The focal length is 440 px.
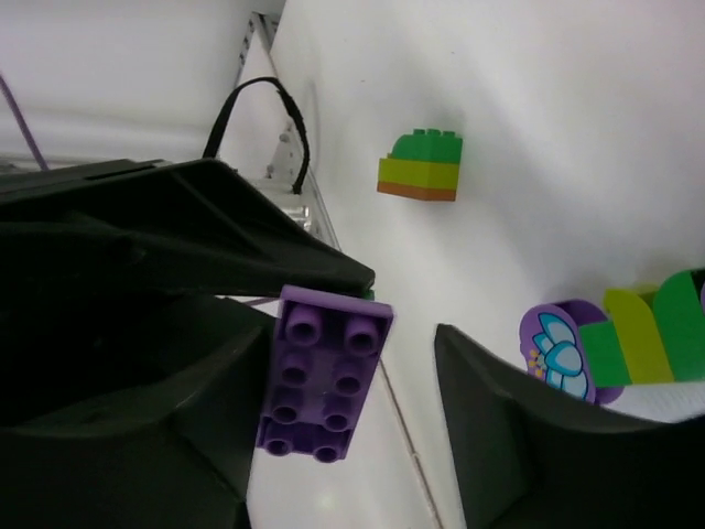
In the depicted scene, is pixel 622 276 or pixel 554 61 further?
pixel 554 61

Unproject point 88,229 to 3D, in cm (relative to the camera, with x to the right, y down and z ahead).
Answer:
(-7.0, -1.0, 11.0)

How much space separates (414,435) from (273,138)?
0.435 m

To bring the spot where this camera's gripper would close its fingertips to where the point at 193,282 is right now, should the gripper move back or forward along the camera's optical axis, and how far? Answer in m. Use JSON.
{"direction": "back", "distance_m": 0.020}

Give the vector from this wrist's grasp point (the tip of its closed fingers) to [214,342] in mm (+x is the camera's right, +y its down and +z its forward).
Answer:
(-53, 6, 15)

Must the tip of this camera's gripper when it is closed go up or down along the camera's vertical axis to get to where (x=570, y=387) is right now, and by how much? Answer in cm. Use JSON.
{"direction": "down", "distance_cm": 4.2}

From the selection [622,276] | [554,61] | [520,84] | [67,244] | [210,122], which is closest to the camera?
[67,244]

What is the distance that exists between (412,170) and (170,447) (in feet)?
0.962

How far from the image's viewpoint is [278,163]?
23.22 inches

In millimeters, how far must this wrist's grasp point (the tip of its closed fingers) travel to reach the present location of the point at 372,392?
316

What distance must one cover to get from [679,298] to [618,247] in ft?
0.180

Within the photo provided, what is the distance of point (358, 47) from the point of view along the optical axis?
0.435m

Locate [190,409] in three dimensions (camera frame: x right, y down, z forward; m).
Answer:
(-0.030, 0.025, 0.077)

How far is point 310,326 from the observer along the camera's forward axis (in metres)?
0.120

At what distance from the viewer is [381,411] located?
0.434m

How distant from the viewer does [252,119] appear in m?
0.679

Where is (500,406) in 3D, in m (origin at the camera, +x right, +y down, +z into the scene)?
(0.027, 0.026, 0.082)

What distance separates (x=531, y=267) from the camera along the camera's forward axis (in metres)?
0.283

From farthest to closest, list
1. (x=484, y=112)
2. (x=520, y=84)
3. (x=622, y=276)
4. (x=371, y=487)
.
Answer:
(x=371, y=487)
(x=484, y=112)
(x=520, y=84)
(x=622, y=276)

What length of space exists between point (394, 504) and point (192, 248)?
0.390 metres

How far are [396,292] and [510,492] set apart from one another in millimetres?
331

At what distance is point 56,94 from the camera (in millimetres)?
694

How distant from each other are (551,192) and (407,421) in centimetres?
24.8

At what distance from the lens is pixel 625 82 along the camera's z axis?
227mm

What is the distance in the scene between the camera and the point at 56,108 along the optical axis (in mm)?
715

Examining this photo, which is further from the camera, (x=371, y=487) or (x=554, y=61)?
(x=371, y=487)

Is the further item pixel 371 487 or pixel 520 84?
pixel 371 487
